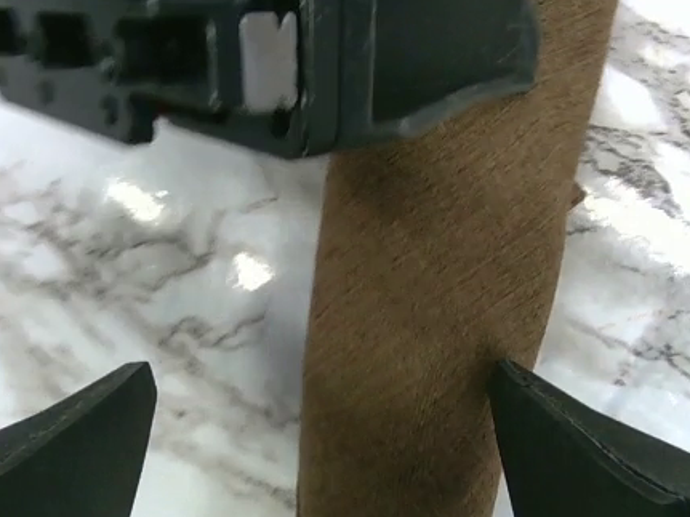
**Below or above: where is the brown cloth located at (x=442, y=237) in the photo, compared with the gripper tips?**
above

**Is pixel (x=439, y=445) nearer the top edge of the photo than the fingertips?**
no

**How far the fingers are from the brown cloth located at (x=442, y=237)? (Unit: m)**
roughly 0.044 m

